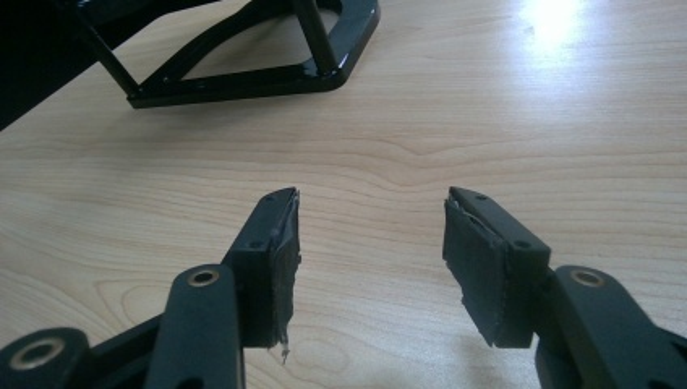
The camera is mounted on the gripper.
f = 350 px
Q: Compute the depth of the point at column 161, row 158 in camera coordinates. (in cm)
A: Approximately 30.0 cm.
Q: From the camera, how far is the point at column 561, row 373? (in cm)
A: Close to 6.5 cm.
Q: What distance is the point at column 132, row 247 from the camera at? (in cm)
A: Somewhere near 23.1 cm.
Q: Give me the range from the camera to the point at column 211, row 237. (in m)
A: The depth is 0.214 m.
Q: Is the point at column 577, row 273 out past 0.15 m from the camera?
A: no
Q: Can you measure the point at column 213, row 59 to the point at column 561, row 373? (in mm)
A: Best guess: 451 mm.
